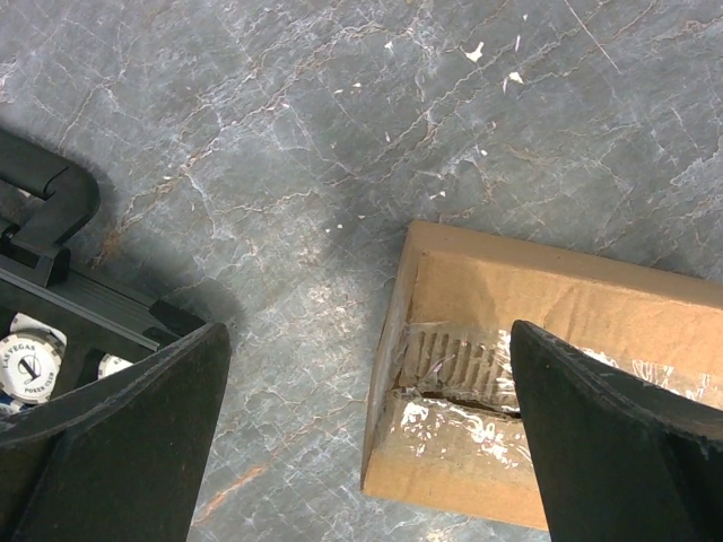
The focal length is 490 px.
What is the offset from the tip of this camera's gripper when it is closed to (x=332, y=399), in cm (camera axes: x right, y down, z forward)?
(-2.0, 6.0, 15.2)

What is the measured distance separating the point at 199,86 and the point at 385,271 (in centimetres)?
14.6

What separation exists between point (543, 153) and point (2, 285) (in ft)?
0.929

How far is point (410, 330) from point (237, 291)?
155 millimetres

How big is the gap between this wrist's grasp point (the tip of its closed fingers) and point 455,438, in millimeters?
53

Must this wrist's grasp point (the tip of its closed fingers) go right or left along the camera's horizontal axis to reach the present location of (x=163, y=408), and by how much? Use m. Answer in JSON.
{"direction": "left", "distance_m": 0.043}

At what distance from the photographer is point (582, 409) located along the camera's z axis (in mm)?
96

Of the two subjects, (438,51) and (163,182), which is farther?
(163,182)

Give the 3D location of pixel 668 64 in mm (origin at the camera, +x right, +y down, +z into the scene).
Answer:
(163, -109, 253)

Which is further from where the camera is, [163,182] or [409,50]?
[163,182]

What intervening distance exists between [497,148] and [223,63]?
15.7cm

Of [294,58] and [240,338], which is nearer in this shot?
[294,58]

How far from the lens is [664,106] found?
10.13 inches

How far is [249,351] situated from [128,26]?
0.194 metres

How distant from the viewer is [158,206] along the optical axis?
285 millimetres

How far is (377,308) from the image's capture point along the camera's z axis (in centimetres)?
28.9

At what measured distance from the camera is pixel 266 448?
31.1 centimetres

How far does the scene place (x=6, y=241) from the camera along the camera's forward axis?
23.9 centimetres

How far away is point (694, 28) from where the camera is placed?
0.249 m

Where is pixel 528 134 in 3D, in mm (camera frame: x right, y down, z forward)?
(91, -74, 265)

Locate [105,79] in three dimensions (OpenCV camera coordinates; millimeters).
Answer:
(-142, -106, 273)

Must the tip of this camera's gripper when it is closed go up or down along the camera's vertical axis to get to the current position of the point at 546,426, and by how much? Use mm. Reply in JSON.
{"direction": "down", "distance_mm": 19}

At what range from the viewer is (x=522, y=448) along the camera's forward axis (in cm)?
16.7

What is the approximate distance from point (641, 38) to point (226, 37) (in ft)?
0.723

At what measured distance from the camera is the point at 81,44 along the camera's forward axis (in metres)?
0.270
